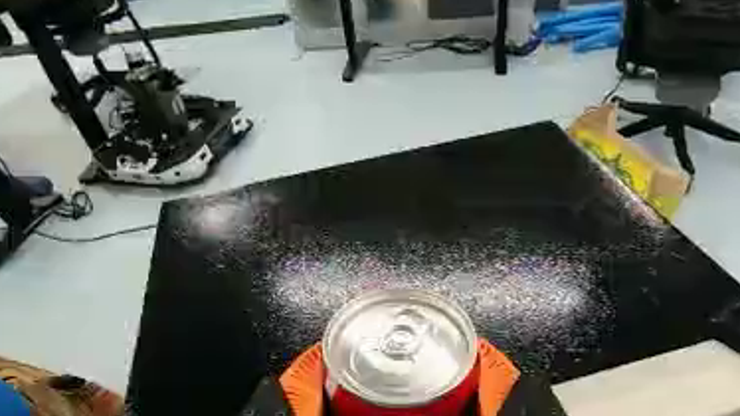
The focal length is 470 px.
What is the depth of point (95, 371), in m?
1.39
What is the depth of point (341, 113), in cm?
246.5
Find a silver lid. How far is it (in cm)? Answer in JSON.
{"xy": [398, 347], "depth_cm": 17.0}
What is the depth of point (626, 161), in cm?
152.0
